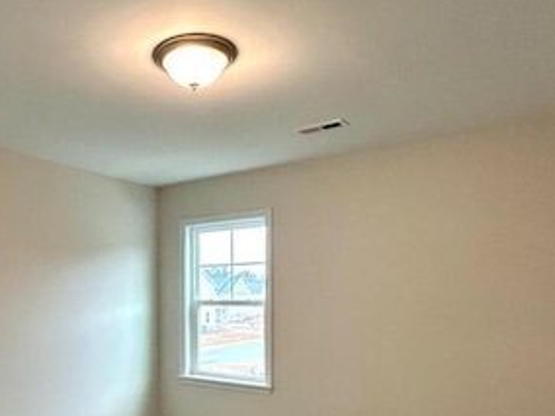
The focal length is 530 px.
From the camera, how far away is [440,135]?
3777 millimetres

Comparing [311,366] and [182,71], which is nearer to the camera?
[182,71]

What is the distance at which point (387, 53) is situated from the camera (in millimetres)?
2517

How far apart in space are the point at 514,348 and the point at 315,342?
1.24 meters

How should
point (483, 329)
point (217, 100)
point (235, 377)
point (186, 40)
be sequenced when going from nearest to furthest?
1. point (186, 40)
2. point (217, 100)
3. point (483, 329)
4. point (235, 377)

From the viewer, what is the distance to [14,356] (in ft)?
10.7

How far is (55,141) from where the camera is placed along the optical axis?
11.0 ft

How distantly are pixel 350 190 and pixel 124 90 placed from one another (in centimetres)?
192

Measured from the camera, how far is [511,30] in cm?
240

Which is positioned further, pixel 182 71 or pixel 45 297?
pixel 45 297

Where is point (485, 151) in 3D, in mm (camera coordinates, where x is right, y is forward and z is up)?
(1189, 3658, 293)

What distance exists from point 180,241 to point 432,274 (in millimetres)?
2080

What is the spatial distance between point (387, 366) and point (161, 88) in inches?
92.9

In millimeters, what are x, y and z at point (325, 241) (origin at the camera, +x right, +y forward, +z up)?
(314, 4068, -268)

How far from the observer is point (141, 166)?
4.11 m

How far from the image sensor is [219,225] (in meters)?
4.62

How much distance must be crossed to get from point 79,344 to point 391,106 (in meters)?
2.67

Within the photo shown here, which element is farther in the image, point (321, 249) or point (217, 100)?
point (321, 249)

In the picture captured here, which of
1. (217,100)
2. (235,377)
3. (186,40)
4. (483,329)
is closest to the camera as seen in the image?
(186,40)

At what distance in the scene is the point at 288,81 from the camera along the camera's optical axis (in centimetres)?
273

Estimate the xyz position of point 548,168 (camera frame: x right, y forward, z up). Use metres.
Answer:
(1.45, 3.47, 0.17)

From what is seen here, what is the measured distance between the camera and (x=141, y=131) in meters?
3.29

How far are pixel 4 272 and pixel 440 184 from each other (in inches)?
114
